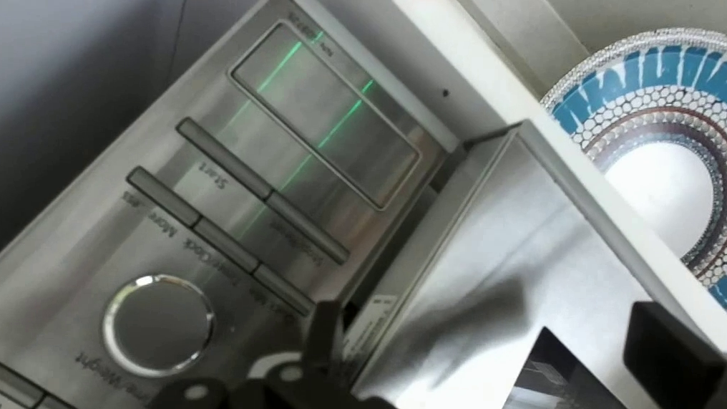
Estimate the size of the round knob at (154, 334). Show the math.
Physical size ≈ 2.8 cm
Opposite edges: (141, 375), (174, 277)
Apparent size = √((174 − 141)² + (375 − 277)²) = 103 px
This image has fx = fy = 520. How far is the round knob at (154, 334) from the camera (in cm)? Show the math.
Distance from the camera = focal length × physical size / apparent size = 520 × 2.8 / 103 = 14.1 cm
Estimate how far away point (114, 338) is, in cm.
14.2
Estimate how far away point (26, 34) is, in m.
0.165
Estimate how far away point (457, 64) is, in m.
0.199
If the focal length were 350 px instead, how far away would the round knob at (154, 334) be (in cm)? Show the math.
Distance from the camera = focal length × physical size / apparent size = 350 × 2.8 / 103 = 9.5 cm
